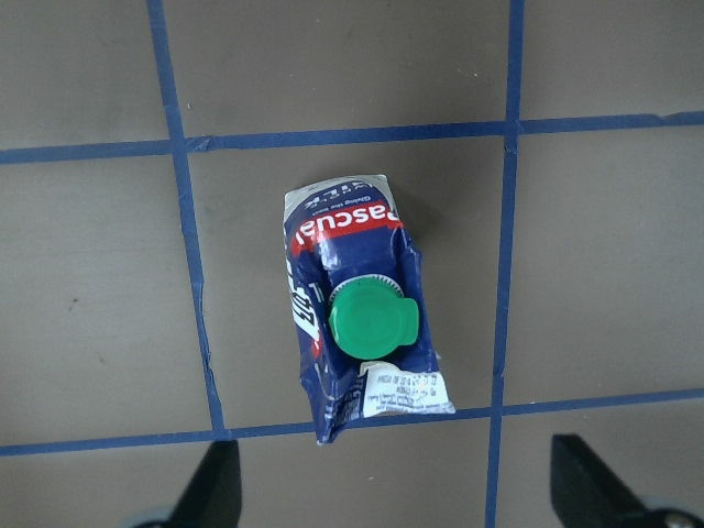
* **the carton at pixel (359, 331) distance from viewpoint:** 7.9 inches
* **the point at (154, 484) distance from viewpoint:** 17.6 inches
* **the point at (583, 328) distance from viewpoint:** 16.8 inches
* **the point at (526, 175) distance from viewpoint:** 15.1 inches
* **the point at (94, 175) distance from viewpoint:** 14.2 inches
